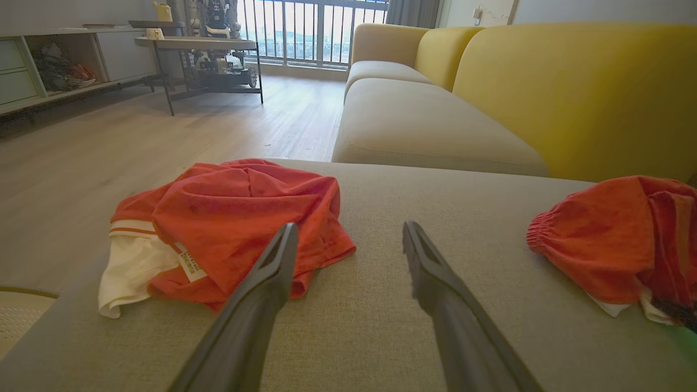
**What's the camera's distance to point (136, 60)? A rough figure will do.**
7 ft

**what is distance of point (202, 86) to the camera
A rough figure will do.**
8 ft

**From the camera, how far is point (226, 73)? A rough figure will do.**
8 ft

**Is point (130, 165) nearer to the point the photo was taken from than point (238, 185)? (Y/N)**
N

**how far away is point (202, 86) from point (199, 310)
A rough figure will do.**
10 ft

